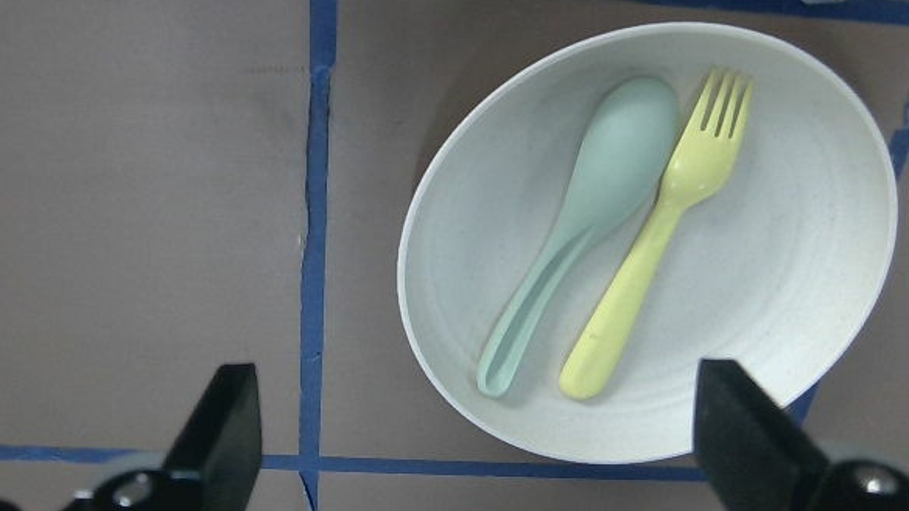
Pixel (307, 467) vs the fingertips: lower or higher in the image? lower
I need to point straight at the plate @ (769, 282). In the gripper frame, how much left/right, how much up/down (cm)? right: 13.6 / down: 3.0
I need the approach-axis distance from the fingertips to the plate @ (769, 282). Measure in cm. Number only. 15.8
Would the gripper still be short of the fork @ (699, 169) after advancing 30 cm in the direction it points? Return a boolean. false
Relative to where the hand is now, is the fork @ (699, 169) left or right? right
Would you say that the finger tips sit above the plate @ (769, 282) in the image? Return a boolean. false
